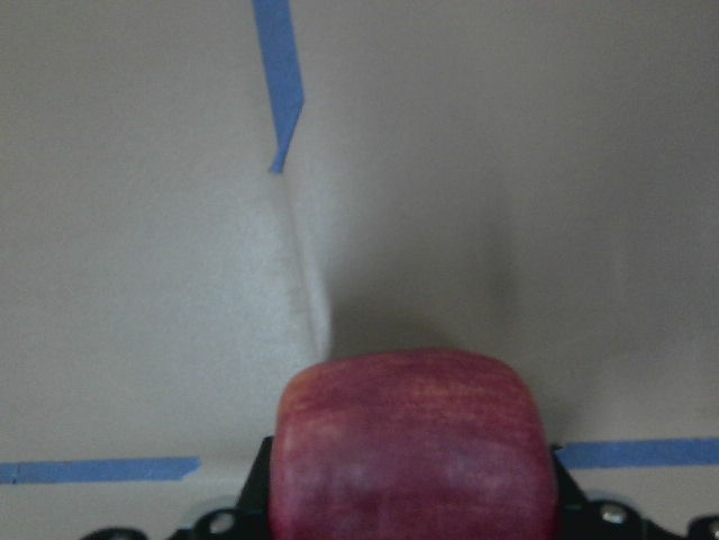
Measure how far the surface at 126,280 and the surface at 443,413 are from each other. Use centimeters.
11.0
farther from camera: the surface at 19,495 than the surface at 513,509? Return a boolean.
True
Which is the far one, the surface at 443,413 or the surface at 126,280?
surface at 126,280
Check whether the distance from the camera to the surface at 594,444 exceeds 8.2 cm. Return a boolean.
True
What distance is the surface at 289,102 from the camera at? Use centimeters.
14.6
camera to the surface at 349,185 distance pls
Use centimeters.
15.0
